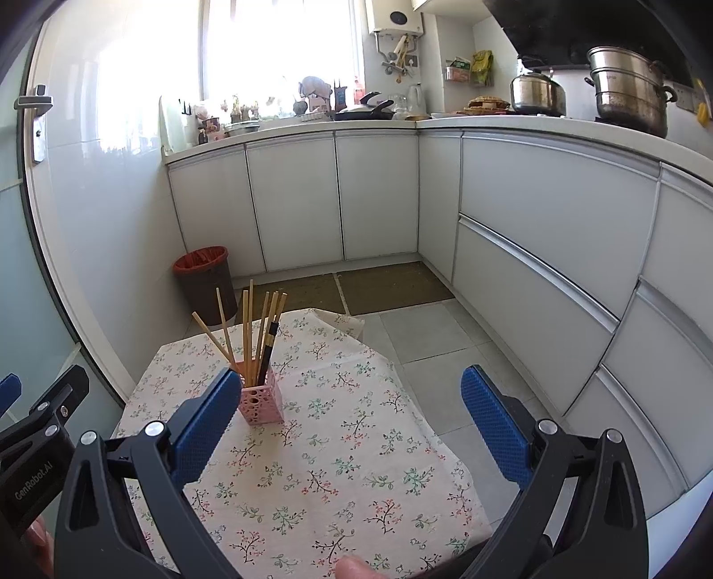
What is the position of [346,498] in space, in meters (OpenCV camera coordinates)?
(-0.008, 0.296, 0.320)

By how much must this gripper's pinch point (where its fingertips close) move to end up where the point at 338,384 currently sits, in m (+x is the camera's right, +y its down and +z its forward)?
(-0.027, 0.139, 0.386)

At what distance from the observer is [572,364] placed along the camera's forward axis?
49.9 cm

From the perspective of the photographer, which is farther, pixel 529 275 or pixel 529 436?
pixel 529 275

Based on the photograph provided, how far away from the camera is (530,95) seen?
0.610m

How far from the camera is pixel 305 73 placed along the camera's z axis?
53.08 inches

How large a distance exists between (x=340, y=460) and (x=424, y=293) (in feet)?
3.206

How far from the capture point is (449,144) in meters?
0.898

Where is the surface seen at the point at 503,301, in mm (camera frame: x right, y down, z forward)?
(487, 24, 788)

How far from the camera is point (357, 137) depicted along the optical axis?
109.3cm

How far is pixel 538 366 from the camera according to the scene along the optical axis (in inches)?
25.09

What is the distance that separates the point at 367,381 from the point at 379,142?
1.060 m

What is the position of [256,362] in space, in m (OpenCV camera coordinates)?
(-0.159, 0.115, 0.432)

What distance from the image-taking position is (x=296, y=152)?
1080mm

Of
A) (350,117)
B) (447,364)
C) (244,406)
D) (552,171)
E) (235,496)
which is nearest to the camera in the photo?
(235,496)

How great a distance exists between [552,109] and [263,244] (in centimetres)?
137.2

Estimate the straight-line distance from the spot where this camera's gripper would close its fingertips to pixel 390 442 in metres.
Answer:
0.344

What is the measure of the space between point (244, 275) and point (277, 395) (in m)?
1.030

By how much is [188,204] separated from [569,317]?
1.497m

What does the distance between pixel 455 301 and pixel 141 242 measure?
4.350 feet

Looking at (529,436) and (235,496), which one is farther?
(235,496)

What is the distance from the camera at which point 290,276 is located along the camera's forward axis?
141.4cm

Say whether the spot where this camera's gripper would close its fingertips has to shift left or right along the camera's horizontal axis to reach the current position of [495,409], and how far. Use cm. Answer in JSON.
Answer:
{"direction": "right", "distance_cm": 5.0}

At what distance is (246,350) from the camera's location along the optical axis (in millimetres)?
434

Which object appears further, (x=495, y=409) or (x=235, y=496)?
(x=235, y=496)

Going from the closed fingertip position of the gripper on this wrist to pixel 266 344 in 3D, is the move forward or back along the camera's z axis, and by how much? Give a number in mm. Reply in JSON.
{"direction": "forward", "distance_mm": 288}

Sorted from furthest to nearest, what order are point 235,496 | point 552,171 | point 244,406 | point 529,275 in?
point 529,275, point 552,171, point 244,406, point 235,496
